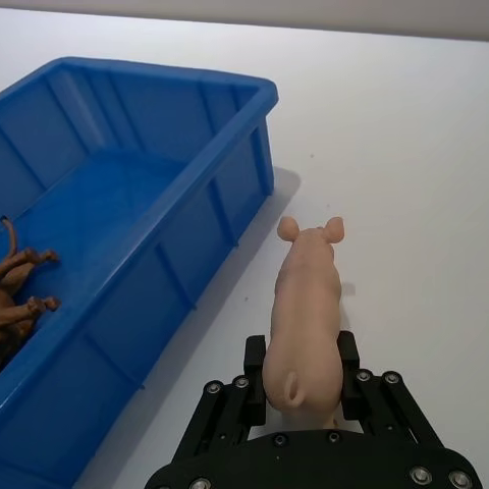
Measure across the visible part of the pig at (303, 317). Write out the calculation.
Physical size ~ 7.9 cm
Endpoints: (302, 413), (304, 230)
Size in pixels = sqrt((304 - 302)**2 + (413 - 230)**2) = 183 px
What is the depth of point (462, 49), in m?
0.38
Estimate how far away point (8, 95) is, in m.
0.25
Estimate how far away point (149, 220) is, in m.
0.17
